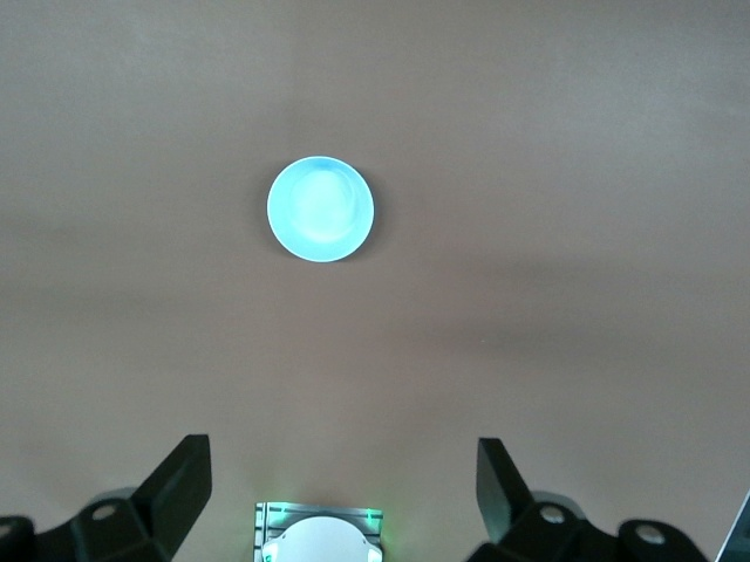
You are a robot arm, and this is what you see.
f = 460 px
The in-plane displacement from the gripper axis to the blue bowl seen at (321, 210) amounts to 5.4 centimeters left and 10.2 centimeters up.
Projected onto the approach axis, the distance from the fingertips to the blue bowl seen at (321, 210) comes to 40.5 centimeters.
